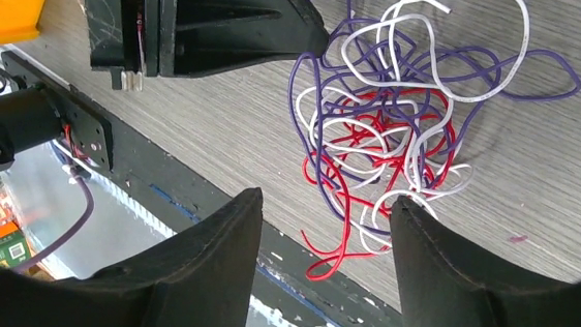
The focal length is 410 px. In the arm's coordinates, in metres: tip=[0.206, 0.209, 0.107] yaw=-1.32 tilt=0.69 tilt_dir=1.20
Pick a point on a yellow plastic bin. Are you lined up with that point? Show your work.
Yellow plastic bin: at (22, 5)
Spot straight below the gripper: (409, 130)
Offset right in the picture ≈ -0.380 m
Offset up in the picture ≈ 0.028 m
Picture right, in the arm's axes = (cos(yaw), sin(yaw)) = (cos(-1.32), sin(-1.32)) = (0.248, -0.969)
Picture up, in the arm's axes = (-sin(yaw), cos(yaw)) = (0.969, 0.248)
Move = offset right · picture right + offset up · picture up = -0.380 · (0.248, -0.969) + 0.028 · (0.969, 0.248) = (-0.067, 0.375) m
New position = tip + move = (0.206, 0.209) + (-0.067, 0.375) = (0.139, 0.584) m
Distance to move = √((-0.067)² + 0.375²) = 0.381 m
Lined up (within 0.02 m)? 0.381 ≥ 0.02, so no
